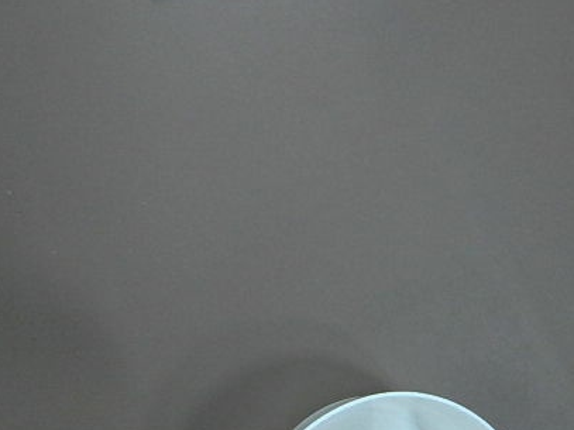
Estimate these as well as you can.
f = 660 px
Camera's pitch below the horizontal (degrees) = 80 deg
